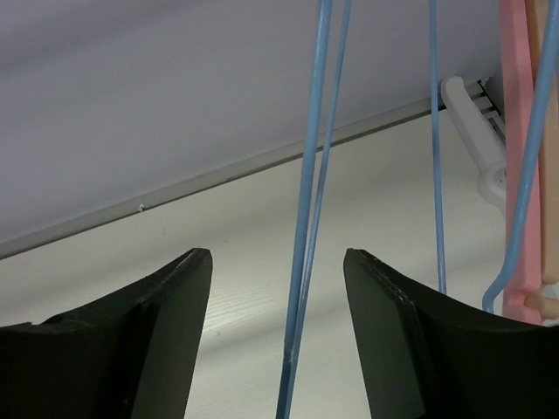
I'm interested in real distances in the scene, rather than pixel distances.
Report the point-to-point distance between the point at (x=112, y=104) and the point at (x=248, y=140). 203 millimetres
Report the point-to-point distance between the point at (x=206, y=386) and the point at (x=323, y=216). 283 millimetres
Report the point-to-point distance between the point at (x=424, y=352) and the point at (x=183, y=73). 383 millimetres
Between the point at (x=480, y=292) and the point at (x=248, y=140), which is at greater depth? the point at (x=248, y=140)
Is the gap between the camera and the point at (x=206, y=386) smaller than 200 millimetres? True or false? false
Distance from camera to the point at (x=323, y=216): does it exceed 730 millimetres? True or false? false
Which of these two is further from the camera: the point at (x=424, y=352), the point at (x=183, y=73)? the point at (x=183, y=73)
